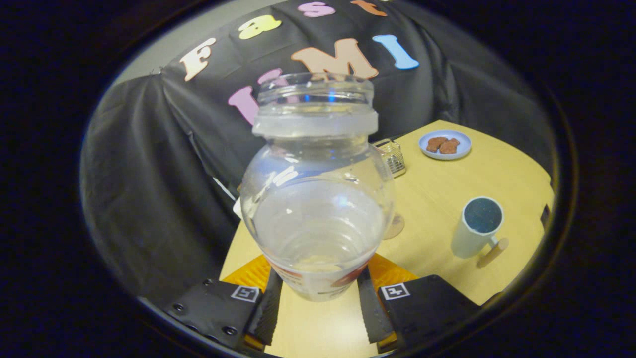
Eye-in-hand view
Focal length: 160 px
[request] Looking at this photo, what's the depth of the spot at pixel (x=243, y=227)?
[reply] Looks like 0.553 meters.
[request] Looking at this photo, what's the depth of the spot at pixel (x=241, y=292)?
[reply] Looks like 0.061 meters.
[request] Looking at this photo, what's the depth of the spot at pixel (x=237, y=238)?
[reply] Looks like 0.504 meters.
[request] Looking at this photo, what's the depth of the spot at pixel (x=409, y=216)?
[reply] Looks like 0.317 meters.
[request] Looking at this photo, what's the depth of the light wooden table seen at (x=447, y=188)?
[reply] Looks like 0.321 meters.
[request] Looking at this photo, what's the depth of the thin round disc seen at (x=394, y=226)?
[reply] Looks like 0.311 meters.
